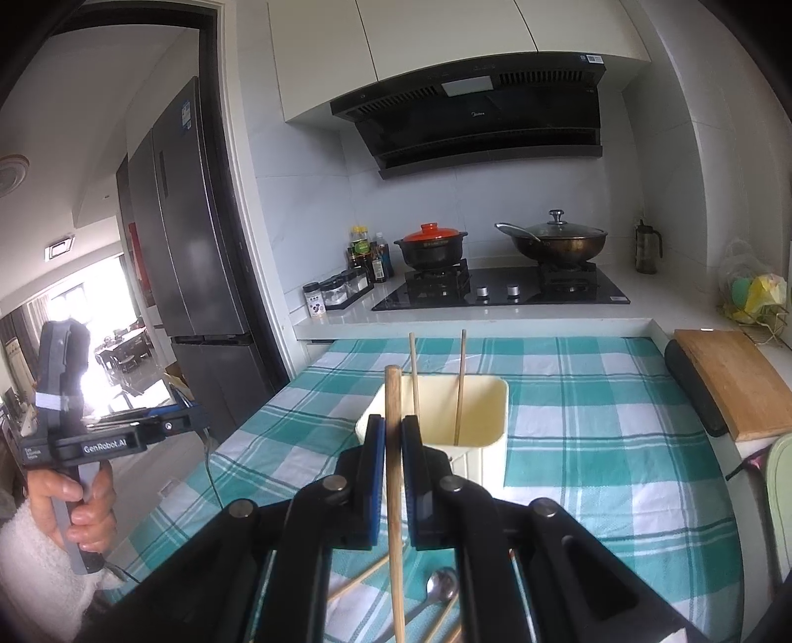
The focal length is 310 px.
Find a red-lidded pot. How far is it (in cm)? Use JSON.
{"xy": [430, 249], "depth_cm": 92.1}
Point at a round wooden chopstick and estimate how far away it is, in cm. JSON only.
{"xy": [452, 599], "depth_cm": 21.7}
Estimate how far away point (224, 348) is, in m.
1.103
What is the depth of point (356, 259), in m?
1.220
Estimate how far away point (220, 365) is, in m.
1.182
